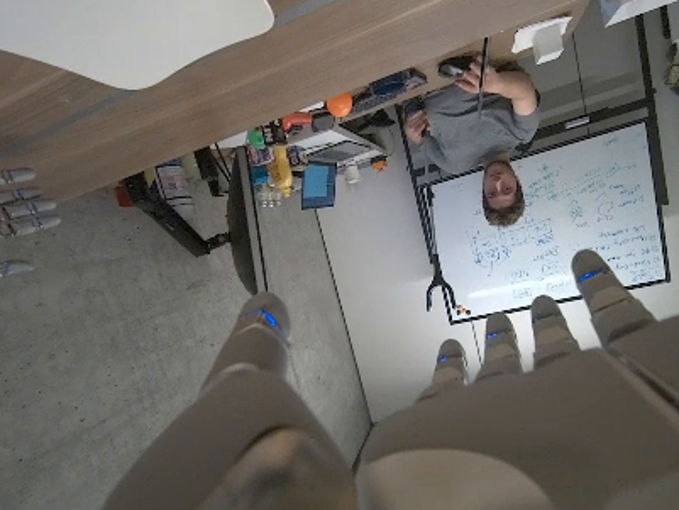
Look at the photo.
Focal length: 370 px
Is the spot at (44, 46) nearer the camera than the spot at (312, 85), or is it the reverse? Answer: The spot at (44, 46) is closest.
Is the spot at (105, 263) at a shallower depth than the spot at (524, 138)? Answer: Yes
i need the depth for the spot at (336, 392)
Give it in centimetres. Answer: That's 235 cm.
